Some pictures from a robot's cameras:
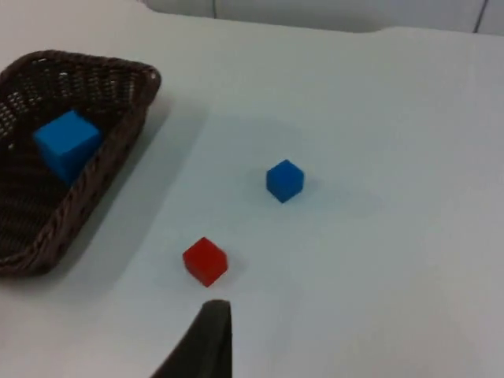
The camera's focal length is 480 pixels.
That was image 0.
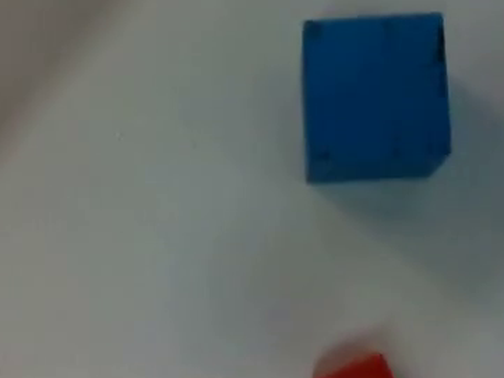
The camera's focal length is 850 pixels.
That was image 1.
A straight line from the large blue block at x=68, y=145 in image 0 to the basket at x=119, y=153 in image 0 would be 52 millimetres long.
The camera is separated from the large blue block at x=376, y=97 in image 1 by 289 millimetres.
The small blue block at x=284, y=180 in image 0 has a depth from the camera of 494 millimetres.
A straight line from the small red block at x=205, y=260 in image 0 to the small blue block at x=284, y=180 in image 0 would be 121 millimetres long.
